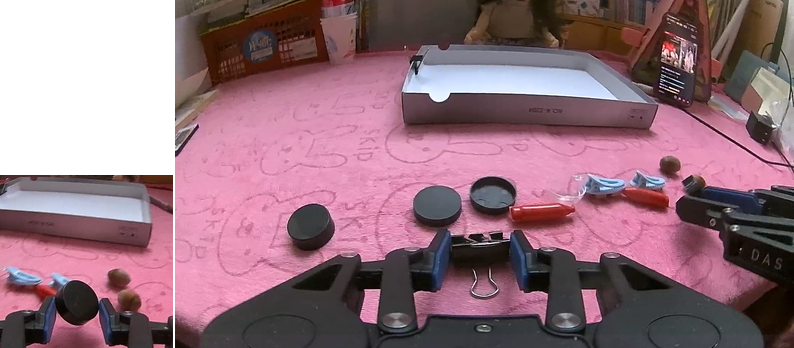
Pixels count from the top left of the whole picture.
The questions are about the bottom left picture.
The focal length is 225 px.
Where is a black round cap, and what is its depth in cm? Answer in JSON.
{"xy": [77, 306], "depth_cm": 13.3}
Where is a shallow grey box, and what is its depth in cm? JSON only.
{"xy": [55, 219], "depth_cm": 30.9}
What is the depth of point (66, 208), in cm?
42.4
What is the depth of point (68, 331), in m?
0.178
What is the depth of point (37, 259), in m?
0.272
